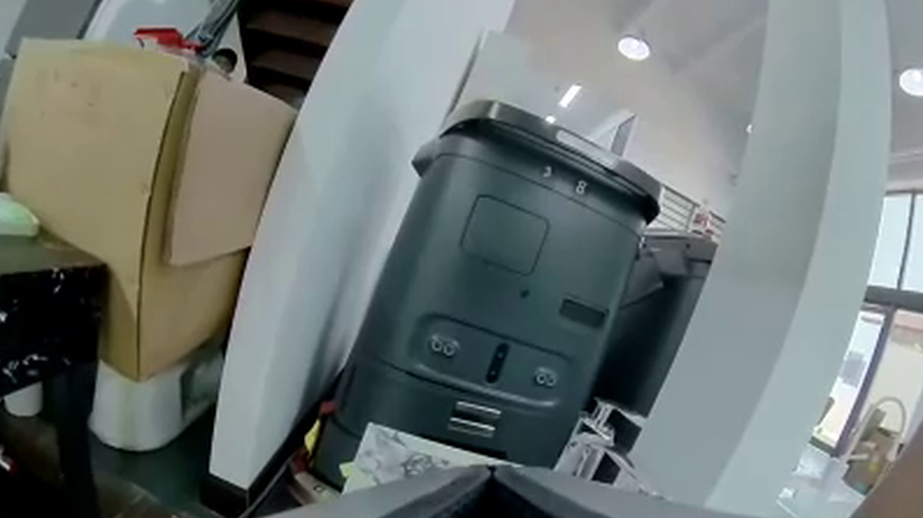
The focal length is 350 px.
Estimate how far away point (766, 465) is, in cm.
47.9
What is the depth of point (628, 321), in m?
1.069
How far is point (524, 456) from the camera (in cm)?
76.4
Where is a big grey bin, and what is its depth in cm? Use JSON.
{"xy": [510, 303], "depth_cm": 70.2}
